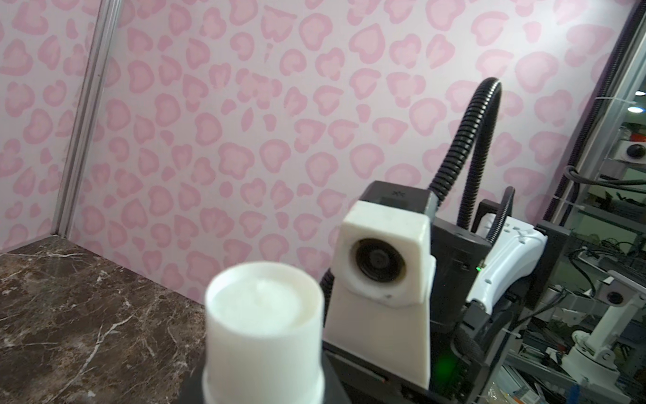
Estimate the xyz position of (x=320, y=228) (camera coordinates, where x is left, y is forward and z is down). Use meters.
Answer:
(0.013, 0.744, 0.056)

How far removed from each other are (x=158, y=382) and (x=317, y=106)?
1.867 ft

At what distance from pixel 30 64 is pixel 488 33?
35.36 inches

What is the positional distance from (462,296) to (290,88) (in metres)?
0.576

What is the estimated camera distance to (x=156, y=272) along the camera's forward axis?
74.9 centimetres

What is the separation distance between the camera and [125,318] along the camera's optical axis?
0.550m

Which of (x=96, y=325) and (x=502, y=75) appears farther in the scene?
(x=502, y=75)

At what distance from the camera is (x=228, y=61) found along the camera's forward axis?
67.4cm

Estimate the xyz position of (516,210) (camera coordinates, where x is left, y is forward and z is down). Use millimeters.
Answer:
(-382, 745, 13)

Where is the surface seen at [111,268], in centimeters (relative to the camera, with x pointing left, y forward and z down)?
(48.0, 65.2, 14.4)

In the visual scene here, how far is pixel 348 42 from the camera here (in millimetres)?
681

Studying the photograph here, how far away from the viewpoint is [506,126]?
714mm

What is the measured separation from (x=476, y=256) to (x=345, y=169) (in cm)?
52.3

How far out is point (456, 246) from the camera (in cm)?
21.1

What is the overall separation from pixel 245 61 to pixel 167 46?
0.619 ft

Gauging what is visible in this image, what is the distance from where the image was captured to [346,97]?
700 mm

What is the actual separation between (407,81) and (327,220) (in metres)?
0.326

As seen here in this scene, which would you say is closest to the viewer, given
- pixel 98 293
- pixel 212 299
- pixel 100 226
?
pixel 212 299

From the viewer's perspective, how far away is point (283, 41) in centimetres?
67.4

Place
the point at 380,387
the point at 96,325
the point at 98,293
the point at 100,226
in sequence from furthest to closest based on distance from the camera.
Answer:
the point at 100,226 > the point at 98,293 > the point at 96,325 > the point at 380,387

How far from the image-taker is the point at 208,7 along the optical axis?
653 millimetres

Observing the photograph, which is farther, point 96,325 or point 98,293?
point 98,293
